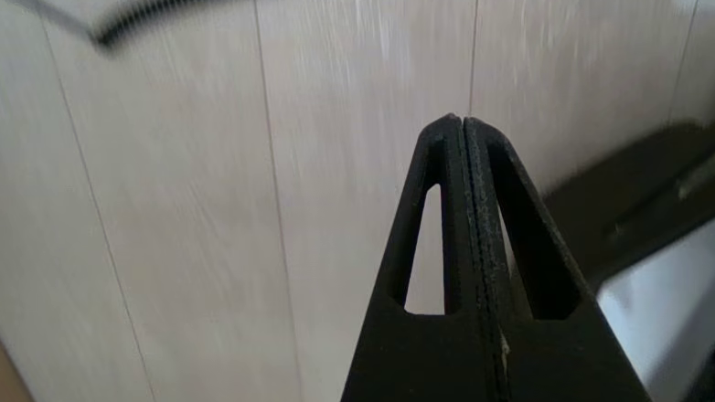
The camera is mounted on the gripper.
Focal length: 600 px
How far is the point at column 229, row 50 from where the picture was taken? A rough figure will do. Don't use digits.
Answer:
fifty-nine centimetres
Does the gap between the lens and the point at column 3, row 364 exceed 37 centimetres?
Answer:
yes
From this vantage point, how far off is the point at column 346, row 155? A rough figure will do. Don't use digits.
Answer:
sixty-four centimetres
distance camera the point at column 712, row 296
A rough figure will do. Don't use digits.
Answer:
thirty-nine centimetres
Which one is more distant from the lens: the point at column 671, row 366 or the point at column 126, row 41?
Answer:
the point at column 126, row 41
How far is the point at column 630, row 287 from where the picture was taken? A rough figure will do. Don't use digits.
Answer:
forty centimetres
